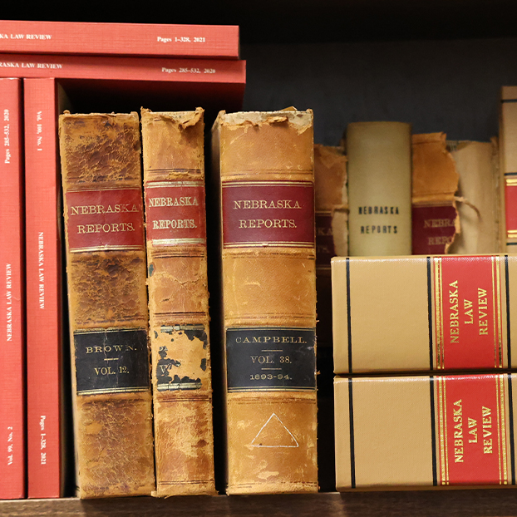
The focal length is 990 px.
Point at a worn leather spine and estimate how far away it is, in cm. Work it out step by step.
Location: (177, 302)
Opposite edges: (171, 114), (186, 494)
Size in pixels = sqrt((186 - 171)^2 + (494 - 114)^2) = 380 px
Actual size: about 23.1 cm
Depth = focal length * actual size / size in pixels = 990 * 23.1 / 380 = 60.2 cm
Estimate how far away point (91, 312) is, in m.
0.59
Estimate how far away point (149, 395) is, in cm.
60.1
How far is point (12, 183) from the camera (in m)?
0.61
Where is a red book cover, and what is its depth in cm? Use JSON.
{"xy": [28, 36], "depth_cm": 61.9}
